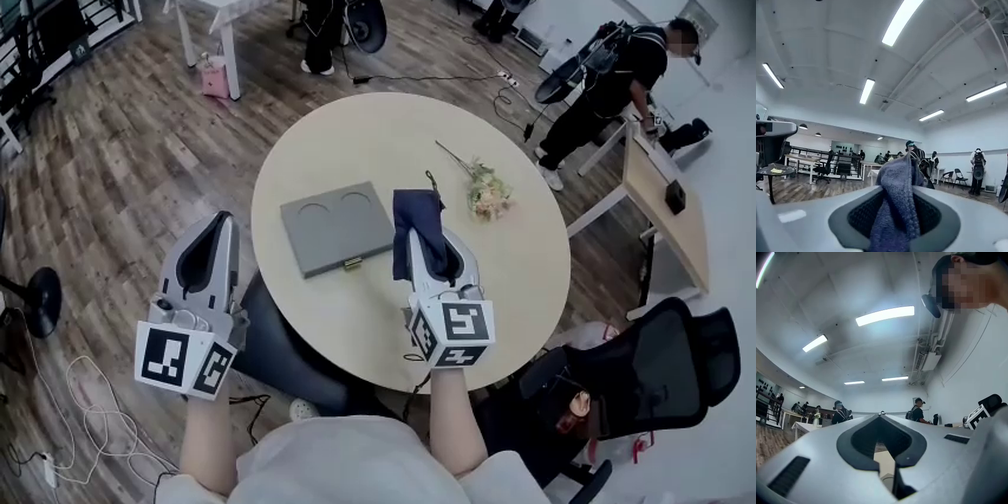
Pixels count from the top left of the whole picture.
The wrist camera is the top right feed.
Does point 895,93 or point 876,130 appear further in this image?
point 876,130

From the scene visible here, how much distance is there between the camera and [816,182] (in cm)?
246.9

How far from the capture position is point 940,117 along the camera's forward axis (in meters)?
4.153

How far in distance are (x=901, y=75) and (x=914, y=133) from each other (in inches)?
132.82

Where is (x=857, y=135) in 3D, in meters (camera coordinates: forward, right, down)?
(5.803, -1.499, 0.544)

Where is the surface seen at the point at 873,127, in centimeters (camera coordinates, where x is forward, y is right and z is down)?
(442.7, -39.8, 6.9)

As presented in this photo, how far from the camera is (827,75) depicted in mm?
3101

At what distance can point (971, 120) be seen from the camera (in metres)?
2.846

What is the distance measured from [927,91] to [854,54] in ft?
8.365

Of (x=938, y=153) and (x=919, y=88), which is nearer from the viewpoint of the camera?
(x=919, y=88)

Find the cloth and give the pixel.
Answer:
(895, 210)

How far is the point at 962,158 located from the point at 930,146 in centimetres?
190.4

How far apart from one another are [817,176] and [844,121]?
2434mm

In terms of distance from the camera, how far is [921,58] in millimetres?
1971

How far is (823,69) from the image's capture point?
112.52 inches

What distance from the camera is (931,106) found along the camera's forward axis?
143.90 inches

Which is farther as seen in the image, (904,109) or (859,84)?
(904,109)

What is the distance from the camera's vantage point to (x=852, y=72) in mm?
2952
